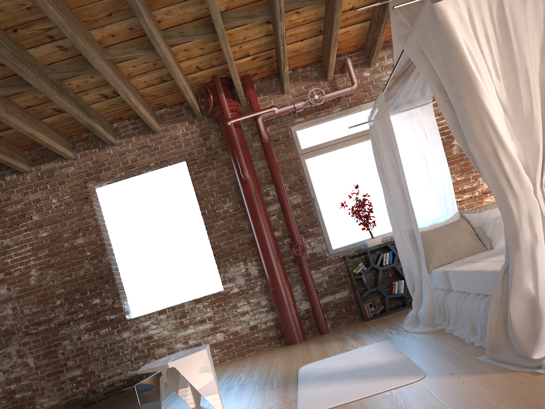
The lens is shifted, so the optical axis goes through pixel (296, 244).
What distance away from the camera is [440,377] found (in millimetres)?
2778

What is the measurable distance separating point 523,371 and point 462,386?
32cm

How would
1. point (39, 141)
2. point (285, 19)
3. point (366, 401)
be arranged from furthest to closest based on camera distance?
point (39, 141)
point (285, 19)
point (366, 401)

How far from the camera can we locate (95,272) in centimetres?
602

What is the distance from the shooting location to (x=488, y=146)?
8.48 feet

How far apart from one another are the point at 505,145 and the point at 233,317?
423cm

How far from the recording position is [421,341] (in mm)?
3838

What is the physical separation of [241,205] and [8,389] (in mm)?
3751

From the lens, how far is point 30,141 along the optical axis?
5903 millimetres

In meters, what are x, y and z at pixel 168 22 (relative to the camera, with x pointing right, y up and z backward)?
(-1.21, 2.11, -4.46)

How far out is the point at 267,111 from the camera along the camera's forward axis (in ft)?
18.3

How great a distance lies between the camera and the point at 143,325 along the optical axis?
5.99 meters

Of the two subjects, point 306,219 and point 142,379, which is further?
point 306,219

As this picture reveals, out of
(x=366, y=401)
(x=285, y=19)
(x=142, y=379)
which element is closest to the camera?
(x=366, y=401)

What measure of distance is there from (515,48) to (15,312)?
6.18 meters

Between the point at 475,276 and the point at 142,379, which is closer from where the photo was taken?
the point at 142,379

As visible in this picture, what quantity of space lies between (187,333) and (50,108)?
308 cm

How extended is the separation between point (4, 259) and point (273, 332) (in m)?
3.58

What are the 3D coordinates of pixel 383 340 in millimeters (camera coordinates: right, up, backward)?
(814, -877, -4342)

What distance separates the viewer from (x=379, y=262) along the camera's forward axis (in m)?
5.74

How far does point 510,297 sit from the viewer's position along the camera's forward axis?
8.38ft

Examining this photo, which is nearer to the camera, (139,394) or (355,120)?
(139,394)

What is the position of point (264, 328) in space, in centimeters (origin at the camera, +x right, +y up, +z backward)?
(-39, -106, -598)
